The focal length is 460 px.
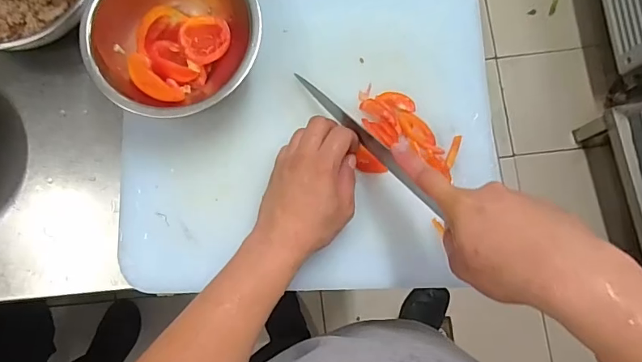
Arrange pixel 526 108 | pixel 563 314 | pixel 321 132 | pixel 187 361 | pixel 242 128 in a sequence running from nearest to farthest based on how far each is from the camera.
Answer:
1. pixel 563 314
2. pixel 187 361
3. pixel 321 132
4. pixel 242 128
5. pixel 526 108

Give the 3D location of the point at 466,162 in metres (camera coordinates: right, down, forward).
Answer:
(0.149, -0.019, 0.505)

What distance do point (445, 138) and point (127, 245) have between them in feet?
1.160

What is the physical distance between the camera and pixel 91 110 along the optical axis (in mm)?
506

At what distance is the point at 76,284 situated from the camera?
48.7 cm

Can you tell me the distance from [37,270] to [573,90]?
1.477 meters

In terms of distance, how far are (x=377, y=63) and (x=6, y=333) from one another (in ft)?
2.478

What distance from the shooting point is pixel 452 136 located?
0.503m

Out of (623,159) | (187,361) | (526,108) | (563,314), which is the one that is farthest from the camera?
(526,108)

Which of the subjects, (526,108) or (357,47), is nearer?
(357,47)

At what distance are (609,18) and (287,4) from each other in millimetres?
1123

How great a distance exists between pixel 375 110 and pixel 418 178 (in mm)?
131

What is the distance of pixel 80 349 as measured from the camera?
113.5cm

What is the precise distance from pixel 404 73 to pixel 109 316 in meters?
1.121

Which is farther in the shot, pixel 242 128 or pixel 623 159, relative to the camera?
pixel 623 159

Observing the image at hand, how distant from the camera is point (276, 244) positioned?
1.343 ft

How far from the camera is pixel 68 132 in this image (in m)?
0.498

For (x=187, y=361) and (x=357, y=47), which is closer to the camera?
(x=187, y=361)

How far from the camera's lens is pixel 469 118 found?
0.512 m

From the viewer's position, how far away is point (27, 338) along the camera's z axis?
2.541 feet

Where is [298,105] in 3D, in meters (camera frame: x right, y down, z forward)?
(-0.027, -0.082, 0.509)

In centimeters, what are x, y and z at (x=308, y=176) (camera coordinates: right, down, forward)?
(-1.4, -0.3, 42.4)

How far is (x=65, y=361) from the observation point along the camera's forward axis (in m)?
1.089
